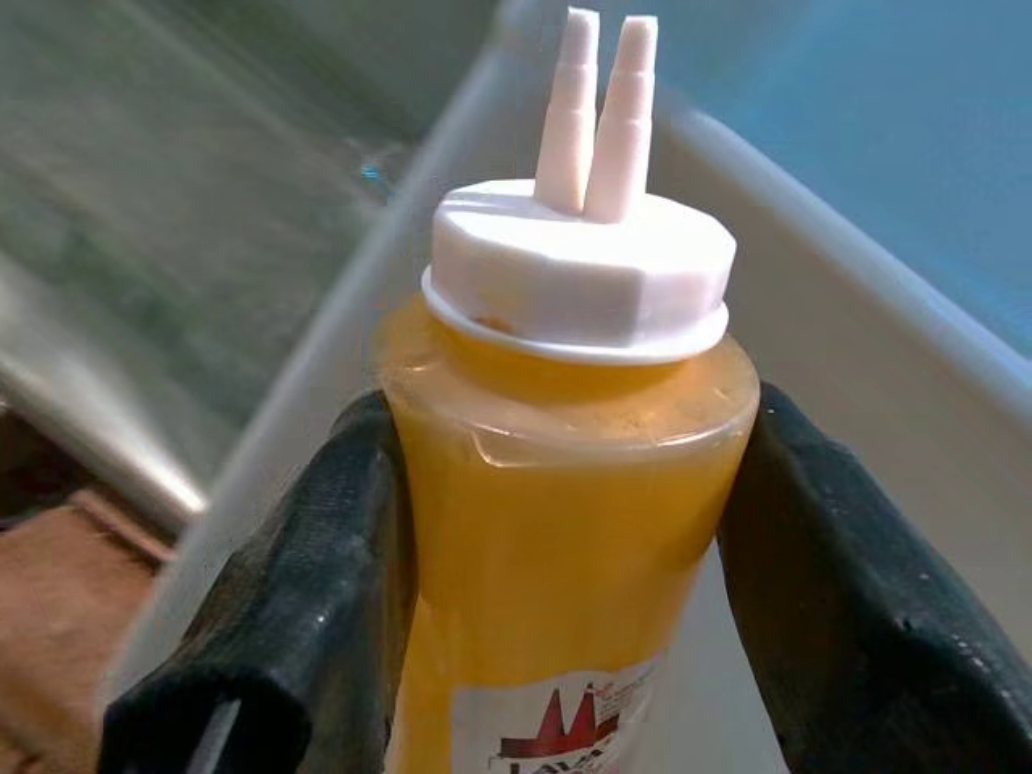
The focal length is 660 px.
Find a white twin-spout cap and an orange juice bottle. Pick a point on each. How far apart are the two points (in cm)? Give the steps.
White twin-spout cap: at (568, 265), depth ≈ 6.2 cm
Orange juice bottle: at (571, 391), depth ≈ 6.8 cm
Gap across the image ≈ 1.2 cm
Depth gap = 6.8 - 6.2 = 0.6 cm
Total distance = √(gap across the image² + depth gap²) = √(1.2² + 0.6²) = 1.3 cm
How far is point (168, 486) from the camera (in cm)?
43.8
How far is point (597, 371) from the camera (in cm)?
6.7
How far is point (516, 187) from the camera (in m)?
0.076
